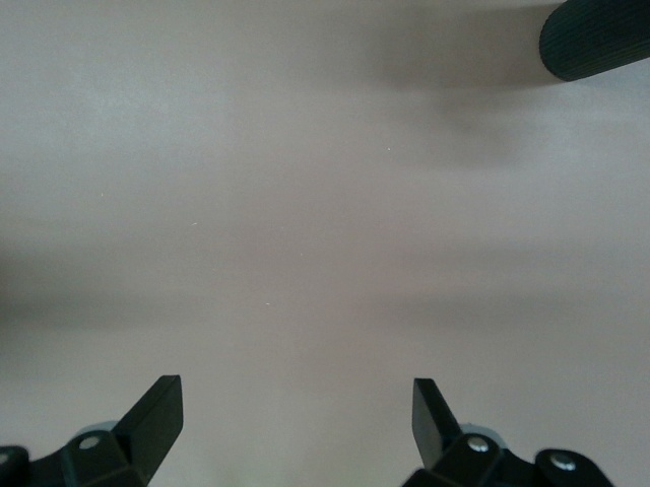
Can you tell if the surface at 120,123 is more than 1000 mm away from the camera?
(1) No
(2) Yes
=> 1
For this image, determine the depth of the surface at 485,59.
(1) 501 mm
(2) 995 mm
(3) 1975 mm
(4) 3921 mm
=> 1
The surface at 185,71 to the surface at 610,432, how far?
(1) 493 mm
(2) 825 mm
(3) 2311 mm
(4) 1381 mm
=> 2
Give the depth of the surface at 103,174 relative to the camera.
(1) 1147 mm
(2) 244 mm
(3) 529 mm
=> 3
In this photo, does the surface at 163,103 lie less than 200 mm from the point the shot was taken from?
(1) Yes
(2) No
=> 2
Is the camera more than 80 mm away from the surface at 428,415?
(1) No
(2) Yes
=> 2
